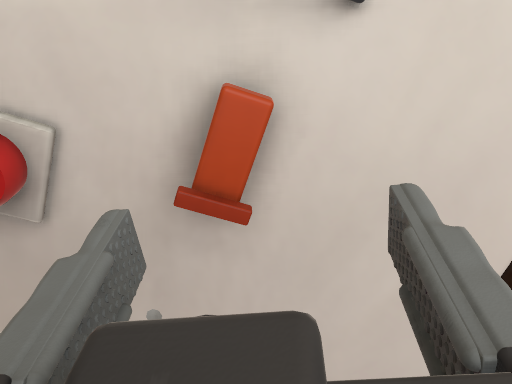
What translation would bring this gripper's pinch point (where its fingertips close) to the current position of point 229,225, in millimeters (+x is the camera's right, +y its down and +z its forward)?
(-26, 17, 222)

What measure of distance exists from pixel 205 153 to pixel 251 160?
3.5 cm

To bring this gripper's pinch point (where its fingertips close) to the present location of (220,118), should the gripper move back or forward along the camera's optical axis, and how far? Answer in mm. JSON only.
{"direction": "forward", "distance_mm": 143}

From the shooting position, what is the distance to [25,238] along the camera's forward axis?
377mm

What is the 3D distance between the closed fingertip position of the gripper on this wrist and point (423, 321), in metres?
0.065

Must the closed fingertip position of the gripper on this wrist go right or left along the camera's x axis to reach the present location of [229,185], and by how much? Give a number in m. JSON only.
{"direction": "left", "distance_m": 0.022}

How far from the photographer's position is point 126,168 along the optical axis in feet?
1.156

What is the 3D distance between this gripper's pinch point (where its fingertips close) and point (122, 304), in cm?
5.5

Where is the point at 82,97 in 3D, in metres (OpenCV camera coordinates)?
(-0.136, -0.074, 0.326)

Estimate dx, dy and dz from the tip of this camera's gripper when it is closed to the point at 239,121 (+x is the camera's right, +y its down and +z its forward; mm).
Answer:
(-14, -65, 144)

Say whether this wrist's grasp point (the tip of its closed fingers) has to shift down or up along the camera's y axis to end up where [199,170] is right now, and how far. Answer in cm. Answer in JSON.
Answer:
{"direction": "up", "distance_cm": 3.0}

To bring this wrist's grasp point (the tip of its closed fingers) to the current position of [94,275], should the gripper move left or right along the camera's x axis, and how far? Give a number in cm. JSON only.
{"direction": "left", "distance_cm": 4.9}

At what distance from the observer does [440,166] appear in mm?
363

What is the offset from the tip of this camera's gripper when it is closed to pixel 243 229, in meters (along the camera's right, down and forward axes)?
(-0.013, 0.021, 0.224)

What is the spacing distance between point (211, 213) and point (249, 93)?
9.5cm

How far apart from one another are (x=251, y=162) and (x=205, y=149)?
36 millimetres

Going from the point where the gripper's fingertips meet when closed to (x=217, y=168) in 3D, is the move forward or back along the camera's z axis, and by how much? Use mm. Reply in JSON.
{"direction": "forward", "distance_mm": 159}

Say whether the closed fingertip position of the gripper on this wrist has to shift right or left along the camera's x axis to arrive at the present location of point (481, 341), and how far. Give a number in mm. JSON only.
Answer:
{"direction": "right", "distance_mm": 44}

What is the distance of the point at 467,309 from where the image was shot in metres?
0.092

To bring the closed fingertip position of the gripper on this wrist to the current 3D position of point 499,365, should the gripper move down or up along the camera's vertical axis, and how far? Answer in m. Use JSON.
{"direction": "down", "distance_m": 0.020}
